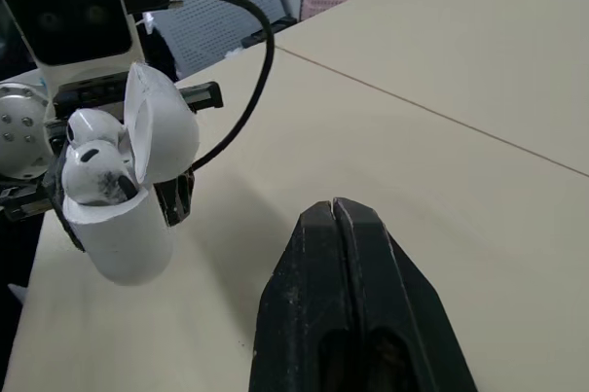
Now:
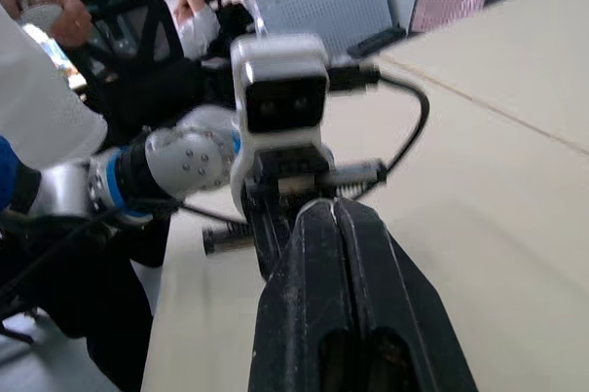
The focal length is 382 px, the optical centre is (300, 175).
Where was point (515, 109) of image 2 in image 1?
[381, 81]
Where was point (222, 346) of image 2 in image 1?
[97, 343]
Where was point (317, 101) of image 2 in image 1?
moved
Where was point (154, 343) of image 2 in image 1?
[18, 357]
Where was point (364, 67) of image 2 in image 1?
moved
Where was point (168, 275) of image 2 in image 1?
[38, 283]
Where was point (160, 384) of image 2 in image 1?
out of view
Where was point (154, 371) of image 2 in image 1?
[16, 386]
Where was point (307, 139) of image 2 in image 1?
moved
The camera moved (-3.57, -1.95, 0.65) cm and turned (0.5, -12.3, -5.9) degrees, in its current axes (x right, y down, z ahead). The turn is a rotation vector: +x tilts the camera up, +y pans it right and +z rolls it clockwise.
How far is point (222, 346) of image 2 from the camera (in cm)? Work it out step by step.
In image 1: (97, 343)
Lens distortion: small
Corrected for the turn = (97, 343) rotated by (-0.5, 12.3, 5.9) degrees = (178, 316)
Disparity in x = 178 - 222 = -44 px
Pixels from centre = 178 - 300 = -122 px
Depth = (focal length * move right - pixels from centre * move ahead) / disparity = (382 * (-3.57) - (-122) * 0.65) / (-44) = (-1363.74 - (-79.3)) / (-44) = -1284.44 / (-44) = 29.2 cm
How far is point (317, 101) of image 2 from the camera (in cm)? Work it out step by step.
In image 1: it moved, so can't triangulate
Depth: about 18.4 cm
